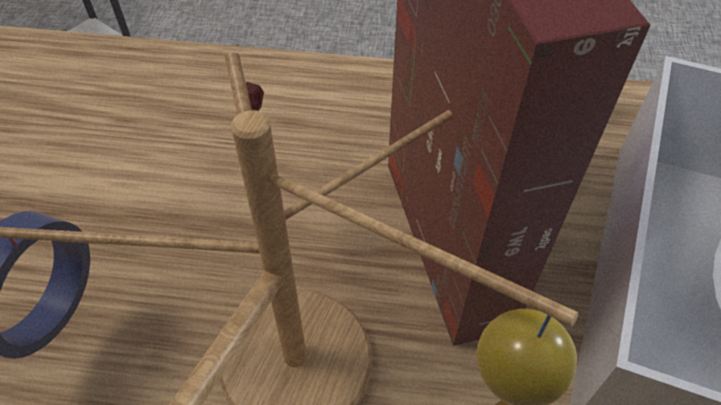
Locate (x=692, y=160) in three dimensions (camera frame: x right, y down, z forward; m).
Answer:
(0.318, -0.040, 0.614)

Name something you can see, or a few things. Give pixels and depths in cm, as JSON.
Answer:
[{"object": "box", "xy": [501, 132], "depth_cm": 33.0}, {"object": "ball", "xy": [526, 358], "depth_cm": 24.4}]

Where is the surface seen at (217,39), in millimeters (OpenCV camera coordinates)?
(-390, -445, 1751)

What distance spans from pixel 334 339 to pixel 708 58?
63.35 inches

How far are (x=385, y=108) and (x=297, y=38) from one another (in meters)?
1.146

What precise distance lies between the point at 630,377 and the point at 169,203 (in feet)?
1.372

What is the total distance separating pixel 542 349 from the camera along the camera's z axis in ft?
0.804

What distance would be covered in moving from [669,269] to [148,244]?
434 mm

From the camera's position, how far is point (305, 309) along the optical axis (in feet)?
1.707

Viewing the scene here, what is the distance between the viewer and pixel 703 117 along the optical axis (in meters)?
0.574

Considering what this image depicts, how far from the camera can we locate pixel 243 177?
1.027 feet

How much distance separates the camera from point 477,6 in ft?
1.077

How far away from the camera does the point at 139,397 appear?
0.491m

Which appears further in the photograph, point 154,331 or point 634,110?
point 634,110

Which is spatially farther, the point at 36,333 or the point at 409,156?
the point at 409,156

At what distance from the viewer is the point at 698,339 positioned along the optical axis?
0.517 meters

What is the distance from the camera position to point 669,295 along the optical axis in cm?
54.1

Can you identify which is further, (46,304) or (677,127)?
(677,127)
